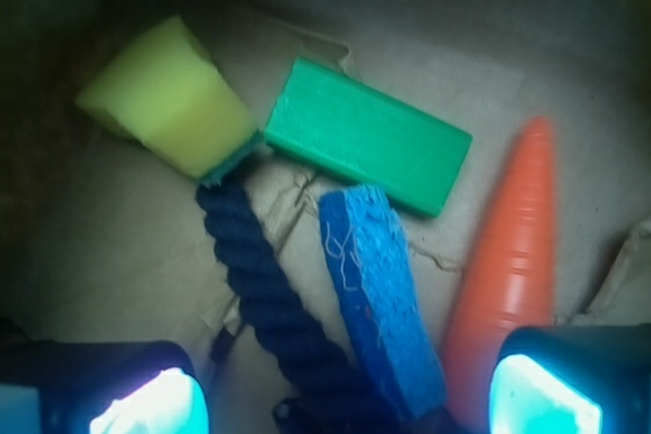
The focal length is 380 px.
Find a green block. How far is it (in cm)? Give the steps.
Position in the image: (332, 122)
Opposite edges: (278, 98), (455, 177)
Span in the image = √((455 − 278)² + (177 − 98)²) = 194 px
True span ≈ 6.3 cm
Distance = focal length × true span ÷ span in the image = 380 × 6.3 ÷ 194 = 12.3 cm
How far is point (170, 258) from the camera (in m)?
0.137
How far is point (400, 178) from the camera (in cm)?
12.2
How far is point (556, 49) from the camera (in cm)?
12.6
